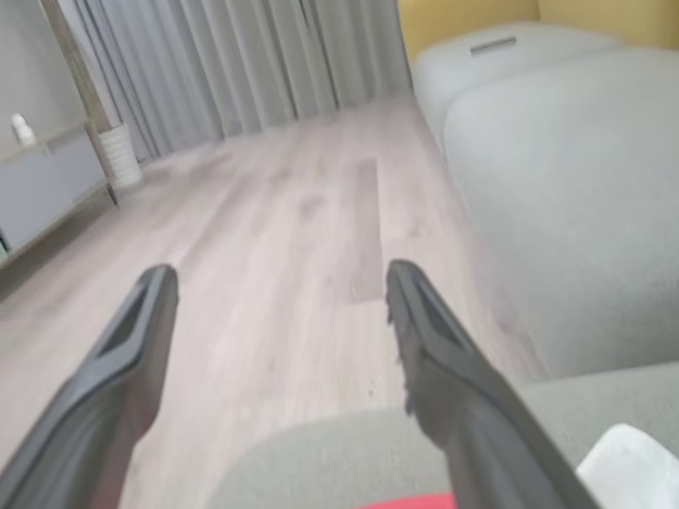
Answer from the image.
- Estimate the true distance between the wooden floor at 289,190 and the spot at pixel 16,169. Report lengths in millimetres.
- They're about 1194 mm apart.
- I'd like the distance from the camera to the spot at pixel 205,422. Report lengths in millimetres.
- 1082 mm from the camera.
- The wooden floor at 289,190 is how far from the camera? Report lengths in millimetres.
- Depth: 2345 mm.
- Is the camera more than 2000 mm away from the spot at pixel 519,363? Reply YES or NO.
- NO.
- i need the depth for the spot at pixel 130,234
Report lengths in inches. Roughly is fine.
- Roughly 94 in.
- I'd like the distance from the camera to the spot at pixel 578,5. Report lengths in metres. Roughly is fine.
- Around 2.06 m.
